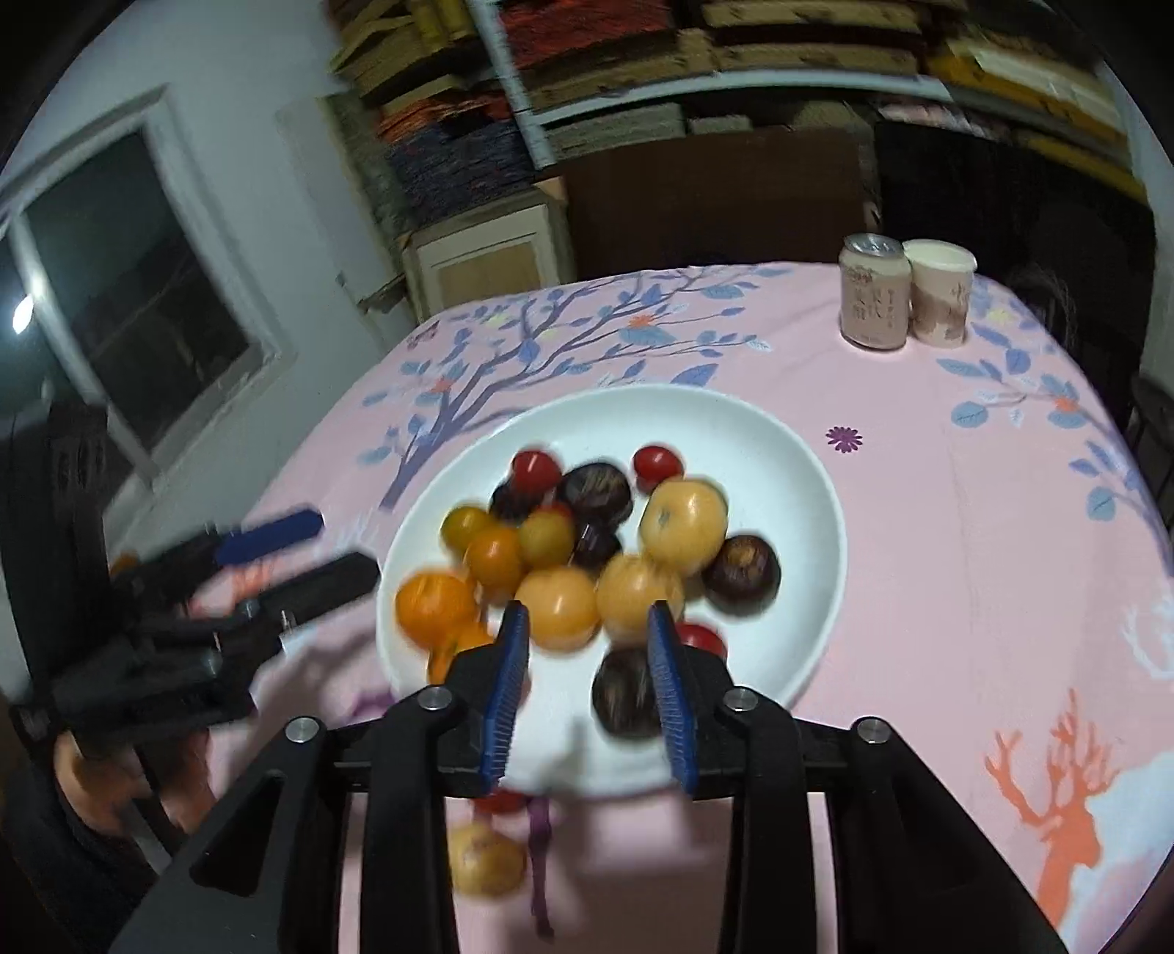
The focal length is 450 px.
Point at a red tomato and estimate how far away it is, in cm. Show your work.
Location: (654, 461)
Edges: (636, 475), (675, 454)
Size in the image = sqrt((675 - 636)**2 + (475 - 454)**2) = 44 px
Actual size ~ 2.6 cm
Depth = focal length * actual size / size in the image = 450 * 2.6 / 44 = 26.6 cm
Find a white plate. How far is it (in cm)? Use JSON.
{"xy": [780, 492], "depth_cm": 23.5}
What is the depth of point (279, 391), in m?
1.135
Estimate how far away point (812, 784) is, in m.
0.061
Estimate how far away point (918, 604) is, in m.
0.180
